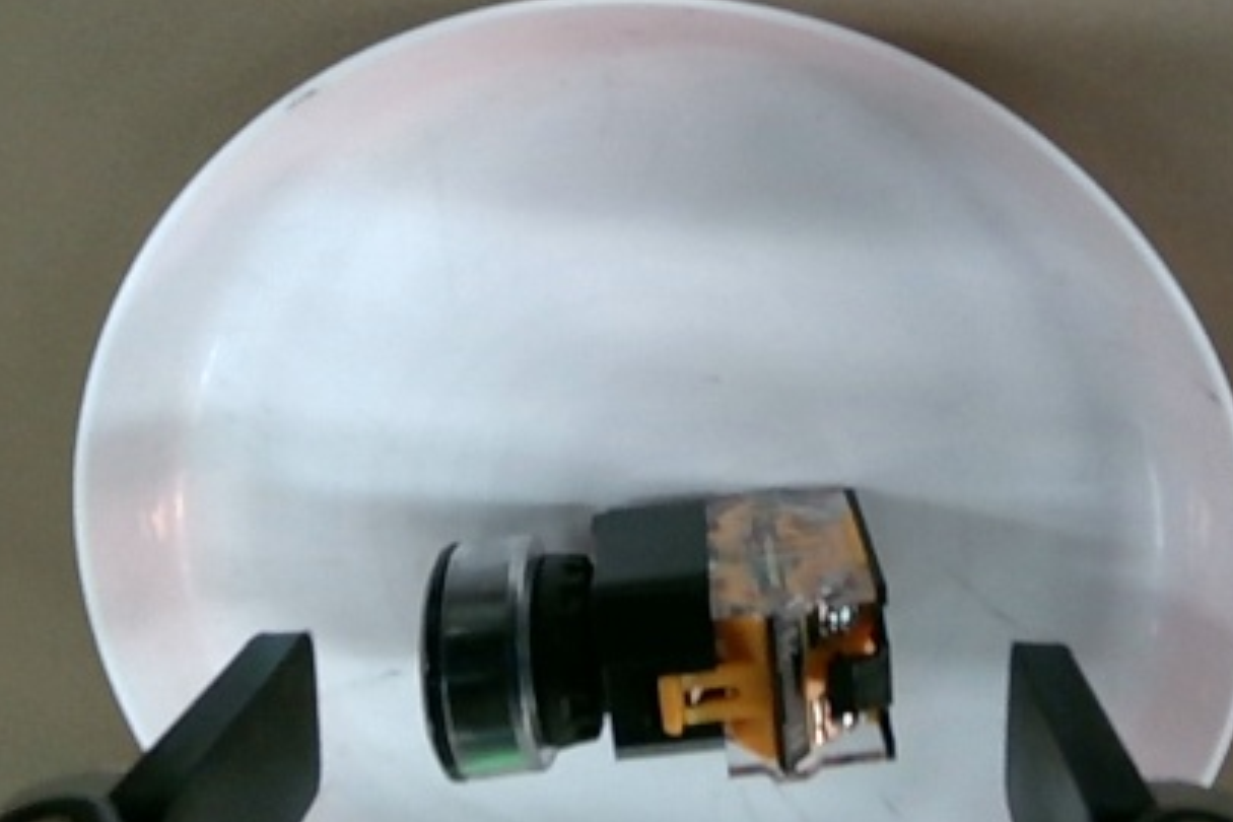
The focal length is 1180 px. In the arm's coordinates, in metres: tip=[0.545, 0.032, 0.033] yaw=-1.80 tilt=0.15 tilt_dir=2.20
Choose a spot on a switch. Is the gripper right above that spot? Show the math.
Switch: pixel (653, 662)
Spot straight below the gripper: (673, 668)
Error right in the picture ≈ -0.003 m
Error up in the picture ≈ 0.000 m
Picture right, in the arm's axes = (cos(yaw), sin(yaw)) = (cos(-1.80), sin(-1.80)) = (-0.227, -0.974)
Picture up, in the arm's axes = (-sin(yaw), cos(yaw)) = (0.974, -0.227)
Move = error right × picture right + error up × picture up = -0.003 × (-0.227, -0.974) + 0.000 × (0.974, -0.227) = (0.001, 0.003) m
Goal = tip + move = (0.545, 0.032) + (0.001, 0.003) = (0.546, 0.035) m
Length of the move = √(0.001² + 0.003²) = 0.003 m
Lined up (within 0.02 m)? 0.003 < 0.02, so yes
